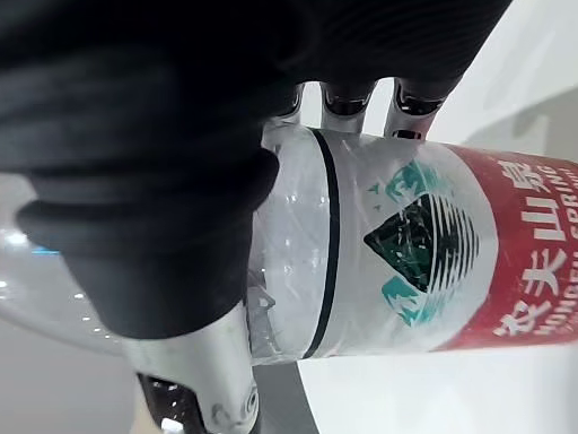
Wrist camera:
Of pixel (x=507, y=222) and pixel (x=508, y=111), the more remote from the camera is pixel (x=508, y=111).
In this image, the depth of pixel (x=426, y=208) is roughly 9 cm.
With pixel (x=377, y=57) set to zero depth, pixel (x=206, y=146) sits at -2 cm.
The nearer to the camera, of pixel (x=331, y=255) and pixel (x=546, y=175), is pixel (x=331, y=255).
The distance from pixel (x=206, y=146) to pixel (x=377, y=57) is 4 cm.
